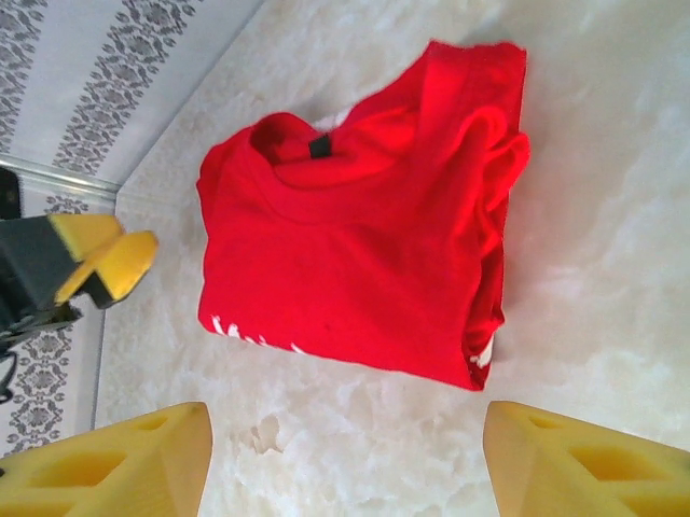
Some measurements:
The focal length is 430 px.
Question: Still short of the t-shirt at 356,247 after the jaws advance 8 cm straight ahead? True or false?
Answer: true

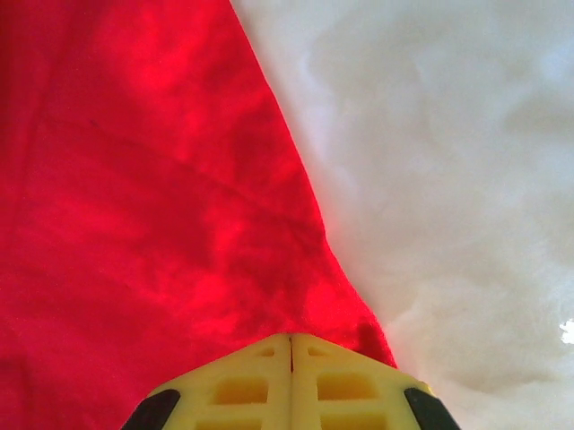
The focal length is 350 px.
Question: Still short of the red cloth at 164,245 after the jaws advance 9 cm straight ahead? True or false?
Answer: false

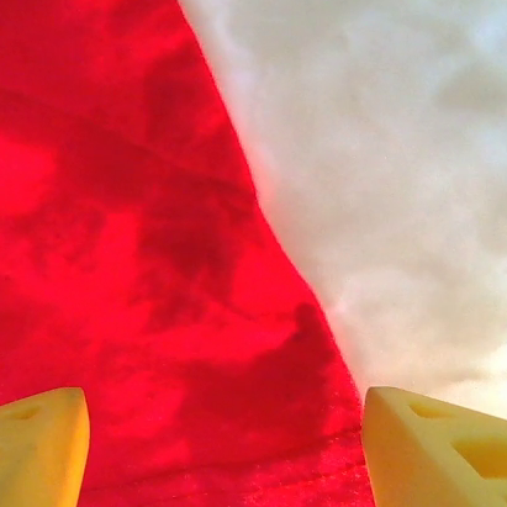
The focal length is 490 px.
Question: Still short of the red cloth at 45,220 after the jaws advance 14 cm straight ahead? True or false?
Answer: false

